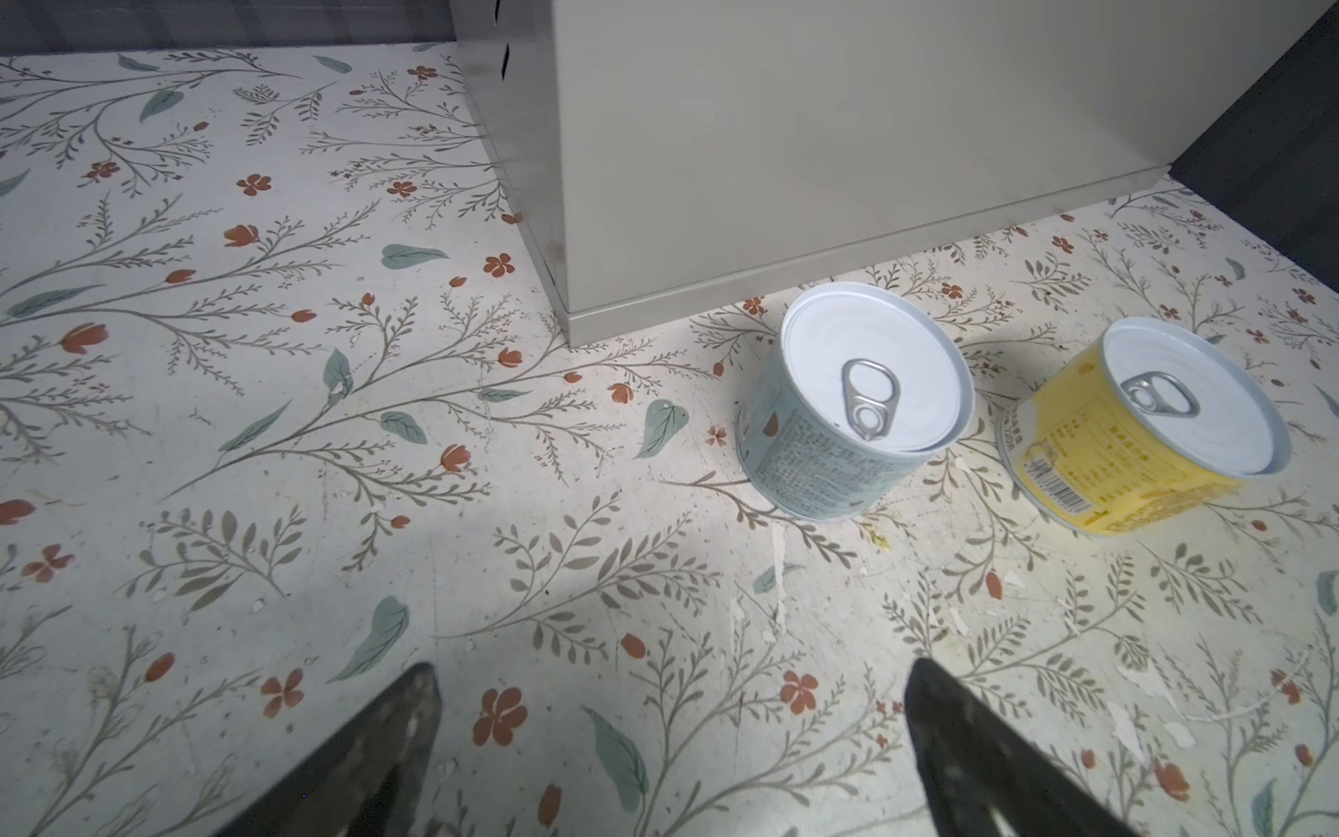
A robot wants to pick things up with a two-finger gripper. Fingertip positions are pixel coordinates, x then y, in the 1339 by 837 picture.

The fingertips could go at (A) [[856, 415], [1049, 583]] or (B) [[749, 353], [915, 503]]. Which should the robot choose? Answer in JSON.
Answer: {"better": "B", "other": "finger_hits_object"}

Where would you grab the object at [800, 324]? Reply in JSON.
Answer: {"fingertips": [[755, 345], [932, 483]]}

